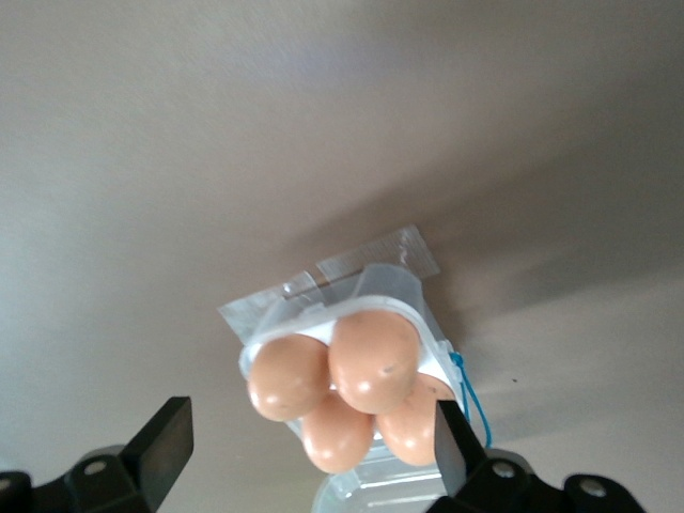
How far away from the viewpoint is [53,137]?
0.655ft

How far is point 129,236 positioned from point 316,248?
104 mm

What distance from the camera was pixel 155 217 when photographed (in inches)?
8.47

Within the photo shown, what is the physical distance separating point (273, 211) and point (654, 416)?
0.242 m

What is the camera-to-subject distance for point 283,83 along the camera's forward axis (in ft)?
0.557

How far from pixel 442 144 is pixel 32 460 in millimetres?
456

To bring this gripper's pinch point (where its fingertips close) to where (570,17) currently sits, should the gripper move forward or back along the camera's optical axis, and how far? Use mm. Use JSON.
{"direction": "back", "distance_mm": 21}

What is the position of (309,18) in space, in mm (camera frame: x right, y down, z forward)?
(-13, -91, 156)

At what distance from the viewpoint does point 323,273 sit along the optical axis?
0.217 metres

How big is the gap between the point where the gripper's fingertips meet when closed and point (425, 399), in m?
0.055

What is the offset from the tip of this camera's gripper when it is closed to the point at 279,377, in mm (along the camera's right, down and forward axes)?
(-17, -9, 13)

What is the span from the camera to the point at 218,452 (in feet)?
1.061

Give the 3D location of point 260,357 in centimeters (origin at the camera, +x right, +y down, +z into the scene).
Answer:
(-3.7, 4.4, 18.3)

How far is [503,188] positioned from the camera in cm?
17.8

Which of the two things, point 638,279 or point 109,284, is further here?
point 109,284

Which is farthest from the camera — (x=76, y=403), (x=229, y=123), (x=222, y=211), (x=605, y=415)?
(x=76, y=403)

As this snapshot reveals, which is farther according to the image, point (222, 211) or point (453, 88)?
point (222, 211)

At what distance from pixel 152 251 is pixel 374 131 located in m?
0.139

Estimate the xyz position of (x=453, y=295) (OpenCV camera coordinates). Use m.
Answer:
(0.056, 0.019, 0.212)

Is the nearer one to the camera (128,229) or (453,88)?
(453,88)

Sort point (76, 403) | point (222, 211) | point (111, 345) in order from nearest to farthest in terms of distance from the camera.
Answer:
point (222, 211), point (111, 345), point (76, 403)

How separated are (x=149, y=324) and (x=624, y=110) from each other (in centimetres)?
26.9

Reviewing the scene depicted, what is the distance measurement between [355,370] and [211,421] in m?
0.188

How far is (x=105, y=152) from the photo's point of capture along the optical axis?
199 mm

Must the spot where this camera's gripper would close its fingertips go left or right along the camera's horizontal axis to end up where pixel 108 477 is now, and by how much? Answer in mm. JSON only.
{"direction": "left", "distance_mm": 48}

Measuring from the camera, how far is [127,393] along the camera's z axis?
30.2cm

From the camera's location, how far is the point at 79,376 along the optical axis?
300 mm
